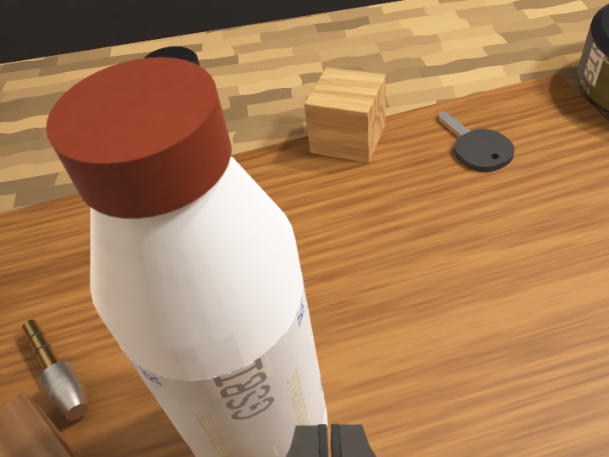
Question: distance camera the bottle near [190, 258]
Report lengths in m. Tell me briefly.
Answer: The z-distance from the camera to the bottle near [190, 258] is 0.107 metres.

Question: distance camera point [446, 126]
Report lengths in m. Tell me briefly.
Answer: The z-distance from the camera to point [446, 126] is 0.299 metres.

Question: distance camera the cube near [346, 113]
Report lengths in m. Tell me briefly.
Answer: The z-distance from the camera to the cube near [346, 113] is 0.269 metres.

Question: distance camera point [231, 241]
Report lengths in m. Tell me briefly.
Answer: The z-distance from the camera to point [231, 241] is 0.111 metres.

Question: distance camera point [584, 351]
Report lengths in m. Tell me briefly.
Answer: The z-distance from the camera to point [584, 351] is 0.209 metres.

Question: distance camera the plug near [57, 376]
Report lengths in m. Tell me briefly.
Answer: The z-distance from the camera to the plug near [57, 376] is 0.211 metres.

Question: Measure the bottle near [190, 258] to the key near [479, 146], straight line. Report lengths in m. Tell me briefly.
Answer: The estimated distance from the key near [479, 146] to the bottle near [190, 258] is 0.210 metres.

